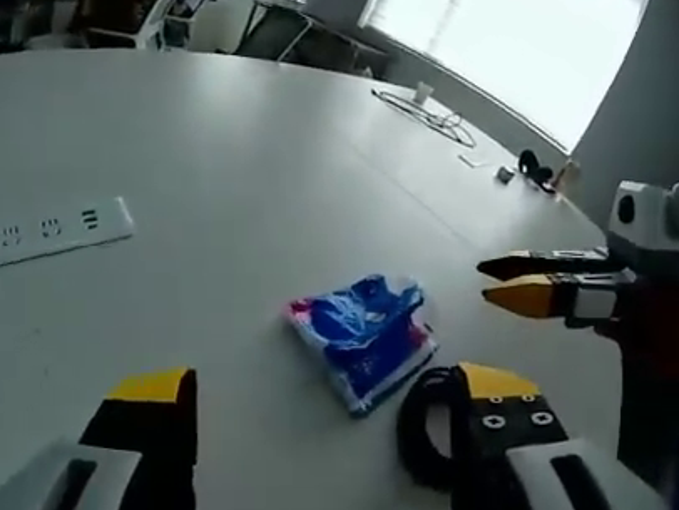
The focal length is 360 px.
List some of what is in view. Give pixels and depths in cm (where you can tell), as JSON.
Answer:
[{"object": "coiled black cable", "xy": [422, 423]}, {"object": "white power strip", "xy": [4, 246]}, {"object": "white table", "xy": [198, 151], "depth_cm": 42.9}, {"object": "blue tissue pack", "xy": [367, 328], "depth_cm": 30.3}]

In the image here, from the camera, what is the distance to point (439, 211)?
1.985 feet

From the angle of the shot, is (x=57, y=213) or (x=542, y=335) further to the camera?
(x=542, y=335)

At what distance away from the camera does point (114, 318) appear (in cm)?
22.5

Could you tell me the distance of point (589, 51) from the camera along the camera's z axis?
1.390 m

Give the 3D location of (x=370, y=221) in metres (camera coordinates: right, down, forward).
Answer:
(0.042, -0.046, 0.481)

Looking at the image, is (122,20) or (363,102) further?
(122,20)

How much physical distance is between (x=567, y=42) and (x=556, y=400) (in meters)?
2.075

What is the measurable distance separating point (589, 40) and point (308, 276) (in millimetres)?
2172

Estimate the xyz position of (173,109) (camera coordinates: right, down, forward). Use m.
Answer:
(-0.267, -0.228, 0.484)

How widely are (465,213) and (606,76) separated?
171.9cm

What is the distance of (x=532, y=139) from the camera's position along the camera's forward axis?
177.1cm

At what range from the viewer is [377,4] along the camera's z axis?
2.139 meters

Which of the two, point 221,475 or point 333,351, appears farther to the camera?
point 333,351

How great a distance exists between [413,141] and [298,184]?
1.681ft

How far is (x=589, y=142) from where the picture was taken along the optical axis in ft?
5.042

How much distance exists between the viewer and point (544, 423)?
2.96 inches

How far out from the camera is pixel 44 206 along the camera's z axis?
25.1cm
